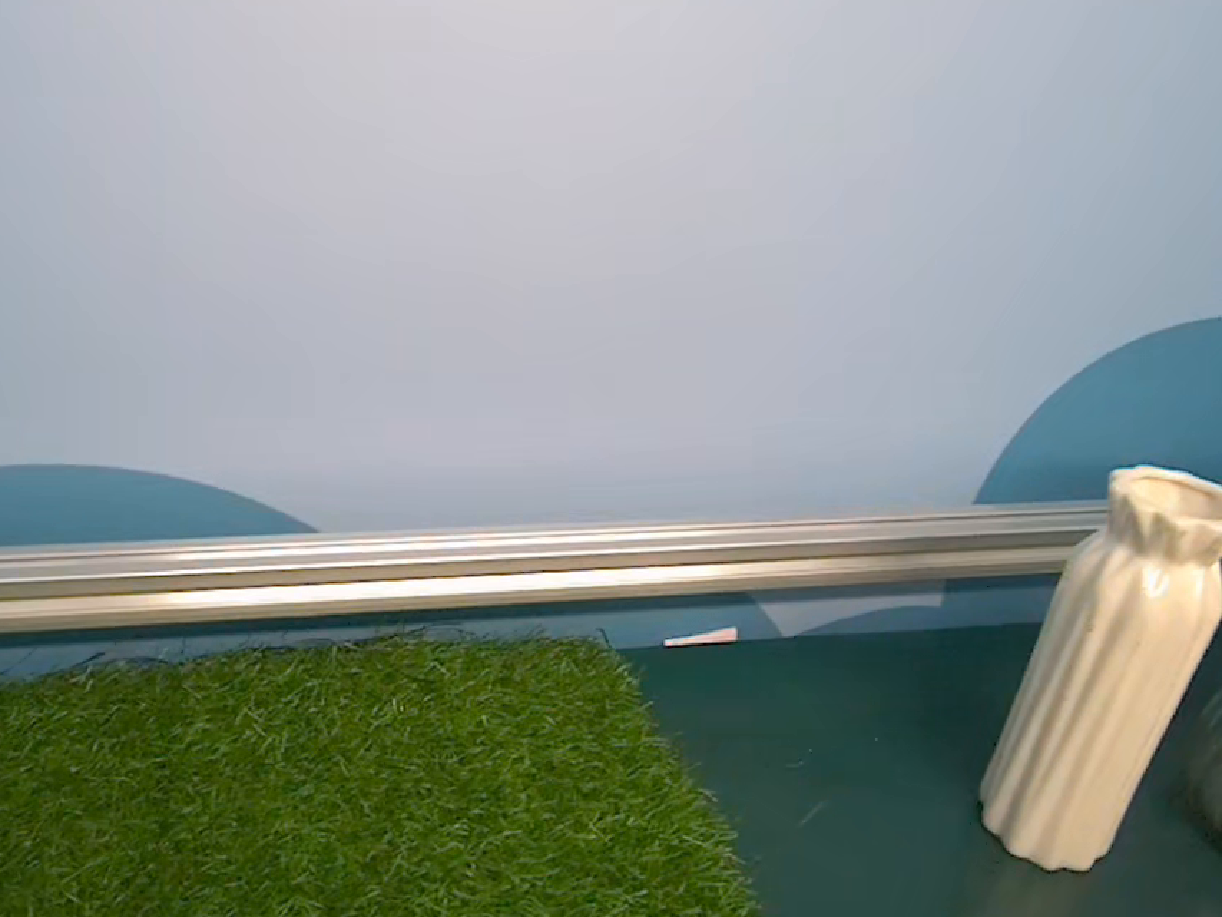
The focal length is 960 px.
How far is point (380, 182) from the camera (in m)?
0.441
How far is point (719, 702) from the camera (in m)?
0.525
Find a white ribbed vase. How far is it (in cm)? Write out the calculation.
Position in the image: (1129, 625)
Endpoints: (1017, 855), (1197, 477)
Apparent size = sqrt((1197 - 1017)^2 + (855 - 477)^2) = 419 px
True size: about 17.7 cm
Depth = focal length * true size / apparent size = 960 * 17.7 / 419 = 40.6 cm
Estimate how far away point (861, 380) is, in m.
0.539
